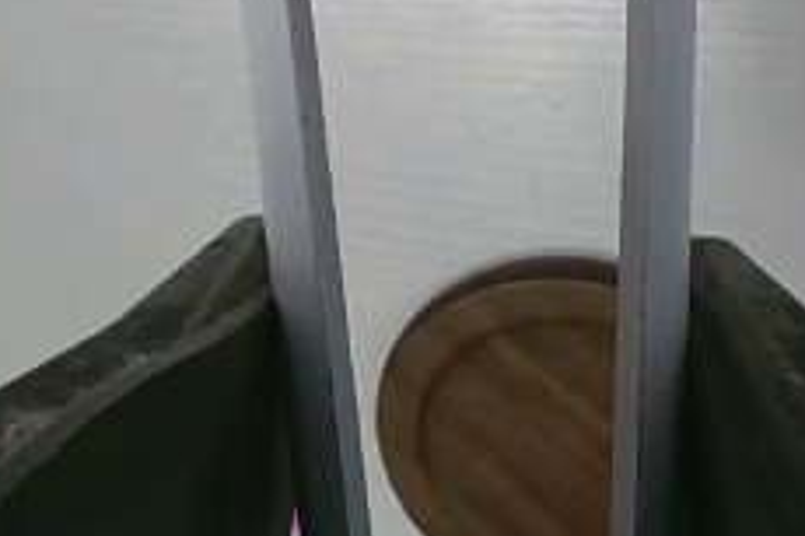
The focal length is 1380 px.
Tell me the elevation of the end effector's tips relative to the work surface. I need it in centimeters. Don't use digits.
eleven centimetres

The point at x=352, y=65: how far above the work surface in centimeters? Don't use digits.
zero centimetres

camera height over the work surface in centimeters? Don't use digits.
twenty-four centimetres

